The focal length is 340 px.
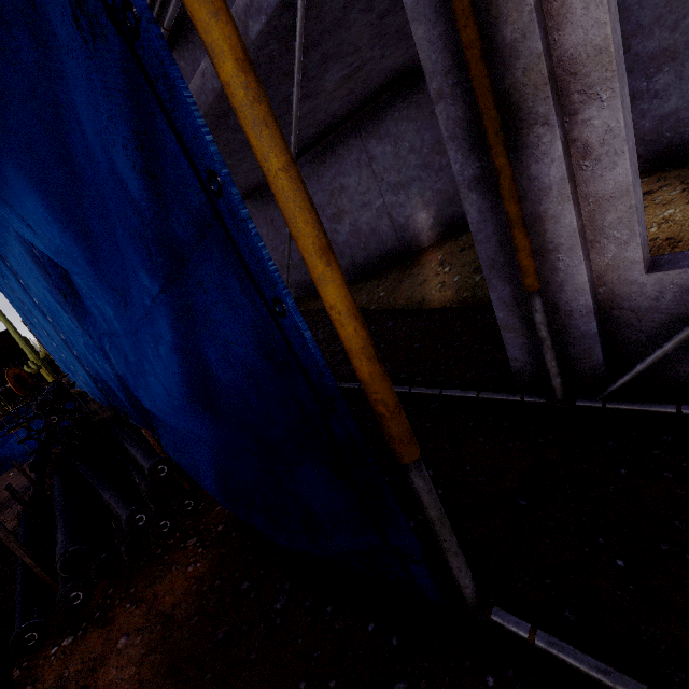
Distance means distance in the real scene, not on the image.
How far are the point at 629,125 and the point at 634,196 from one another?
0.38 meters

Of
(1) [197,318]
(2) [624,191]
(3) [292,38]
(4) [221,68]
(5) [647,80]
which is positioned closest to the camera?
(4) [221,68]

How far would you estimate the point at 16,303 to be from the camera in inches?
450

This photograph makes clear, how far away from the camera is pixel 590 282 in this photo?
213 centimetres

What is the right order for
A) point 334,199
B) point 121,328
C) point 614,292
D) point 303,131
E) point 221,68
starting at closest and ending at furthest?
point 221,68 < point 614,292 < point 121,328 < point 303,131 < point 334,199

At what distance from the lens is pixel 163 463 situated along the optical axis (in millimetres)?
2975

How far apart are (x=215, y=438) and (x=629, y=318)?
2.84m

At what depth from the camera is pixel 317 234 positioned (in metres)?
0.97

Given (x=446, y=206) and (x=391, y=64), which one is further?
(x=446, y=206)

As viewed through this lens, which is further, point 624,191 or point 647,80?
point 647,80

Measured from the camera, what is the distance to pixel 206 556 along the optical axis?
2.67 m

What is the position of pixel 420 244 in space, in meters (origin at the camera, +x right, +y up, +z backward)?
(1.64, 2.15, -7.45)

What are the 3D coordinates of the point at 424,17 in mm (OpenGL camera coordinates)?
(452, 1839, -1939)

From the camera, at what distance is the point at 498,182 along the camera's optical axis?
6.37 ft

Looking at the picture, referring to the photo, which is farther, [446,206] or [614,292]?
[446,206]

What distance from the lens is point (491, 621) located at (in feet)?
4.78

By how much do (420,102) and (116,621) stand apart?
7723mm

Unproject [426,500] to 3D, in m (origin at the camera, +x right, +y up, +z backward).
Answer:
(0.31, -0.59, -1.30)

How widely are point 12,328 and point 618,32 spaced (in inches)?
1072

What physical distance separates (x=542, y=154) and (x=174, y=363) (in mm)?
2279

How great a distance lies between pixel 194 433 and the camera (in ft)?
8.77

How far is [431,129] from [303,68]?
3011 mm

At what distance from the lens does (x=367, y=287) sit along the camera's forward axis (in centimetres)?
810
